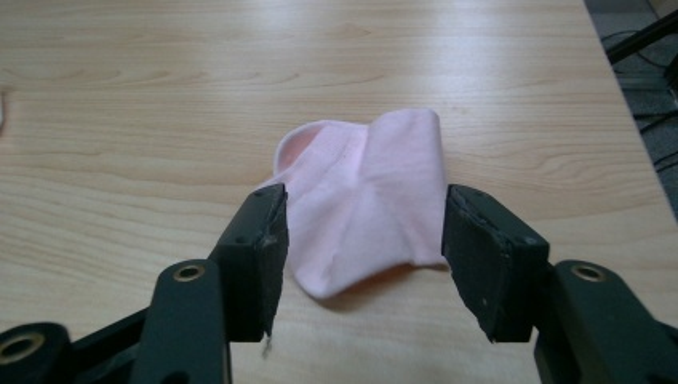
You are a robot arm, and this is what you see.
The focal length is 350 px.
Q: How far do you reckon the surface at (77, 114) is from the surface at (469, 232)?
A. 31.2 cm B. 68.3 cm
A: A
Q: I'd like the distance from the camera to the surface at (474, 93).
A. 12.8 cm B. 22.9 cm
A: B
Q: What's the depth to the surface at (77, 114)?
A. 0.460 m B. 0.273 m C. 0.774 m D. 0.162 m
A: B
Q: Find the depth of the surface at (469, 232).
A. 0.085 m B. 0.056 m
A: A
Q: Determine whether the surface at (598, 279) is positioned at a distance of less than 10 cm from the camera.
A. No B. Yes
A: B
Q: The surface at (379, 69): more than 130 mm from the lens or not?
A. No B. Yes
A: B
